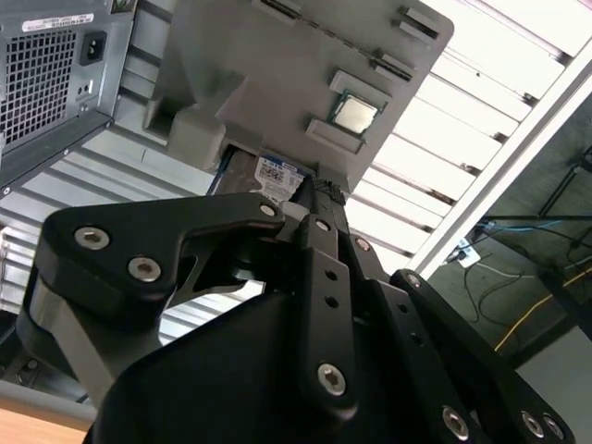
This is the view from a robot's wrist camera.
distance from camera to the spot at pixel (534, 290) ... 154 centimetres
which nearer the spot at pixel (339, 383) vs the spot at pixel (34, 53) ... the spot at pixel (339, 383)
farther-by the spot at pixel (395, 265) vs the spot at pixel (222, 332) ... 37 centimetres
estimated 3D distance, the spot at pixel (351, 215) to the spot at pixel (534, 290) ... 151 centimetres
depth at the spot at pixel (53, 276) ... 7 centimetres
